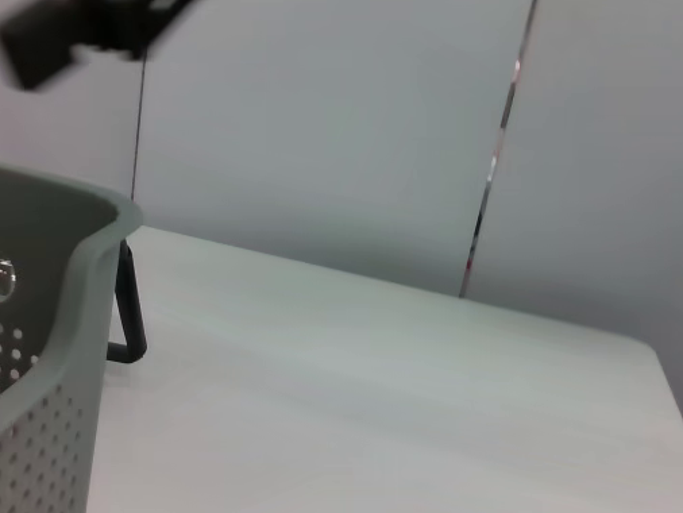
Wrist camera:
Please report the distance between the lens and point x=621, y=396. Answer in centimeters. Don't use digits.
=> Seventy centimetres.
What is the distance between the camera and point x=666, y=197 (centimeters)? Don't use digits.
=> Eighty-seven centimetres.
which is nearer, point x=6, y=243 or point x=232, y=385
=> Point x=6, y=243.
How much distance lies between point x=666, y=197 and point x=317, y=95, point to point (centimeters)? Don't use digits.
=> Thirty-eight centimetres.
